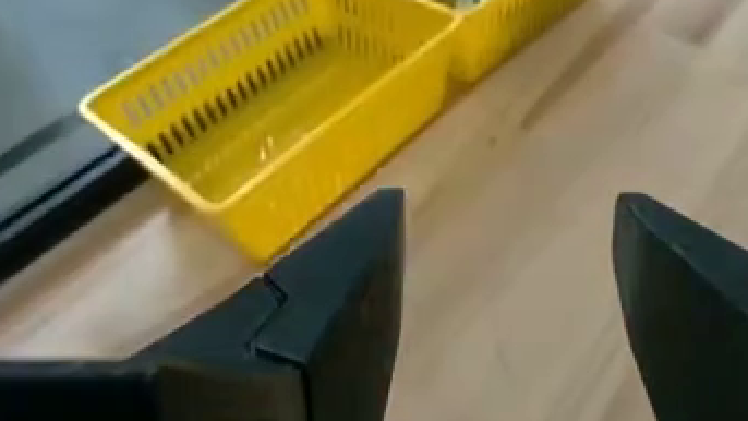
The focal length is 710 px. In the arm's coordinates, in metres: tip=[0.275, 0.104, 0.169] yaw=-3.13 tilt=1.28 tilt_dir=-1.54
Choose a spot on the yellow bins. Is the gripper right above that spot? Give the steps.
Yellow bins: pixel (339, 75)
Where the gripper would land: below the image
Offset right in the image ≈ -0.086 m
Offset up in the image ≈ 0.267 m
Image right, in the arm's axes = (cos(yaw), sin(yaw)) = (cos(-3.13), sin(-3.13)) = (-1.000, -0.012)
Image up, in the arm's axes = (-sin(yaw), cos(yaw)) = (0.012, -1.000)
Move = offset right × image right + offset up × image up = -0.086 × (-1.000, -0.012) + 0.267 × (0.012, -1.000) = (0.089, -0.266) m
New position = tip + move = (0.275, 0.104) + (0.089, -0.266) = (0.364, -0.162) m
Distance to move = √(0.089² + (-0.266)²) = 0.280 m
Lined up (within 0.02 m)? 0.280 ≥ 0.02, so no
